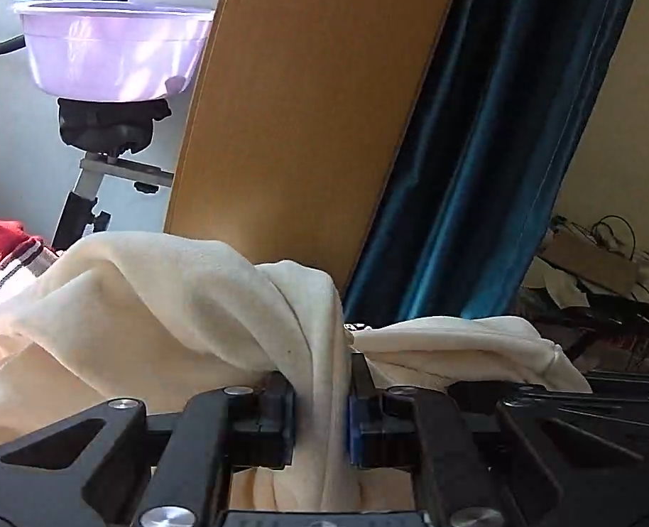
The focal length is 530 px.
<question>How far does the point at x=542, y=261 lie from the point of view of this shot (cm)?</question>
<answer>about 126.3 cm</answer>
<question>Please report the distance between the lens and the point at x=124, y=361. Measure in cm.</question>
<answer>about 12.5 cm</answer>
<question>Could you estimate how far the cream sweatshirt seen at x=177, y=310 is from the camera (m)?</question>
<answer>about 0.122 m</answer>
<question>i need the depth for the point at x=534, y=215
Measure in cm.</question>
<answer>about 59.5 cm</answer>
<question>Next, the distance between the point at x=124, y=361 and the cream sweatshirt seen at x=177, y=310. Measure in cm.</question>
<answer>about 2.1 cm</answer>
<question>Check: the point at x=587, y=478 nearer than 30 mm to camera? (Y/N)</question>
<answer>N</answer>
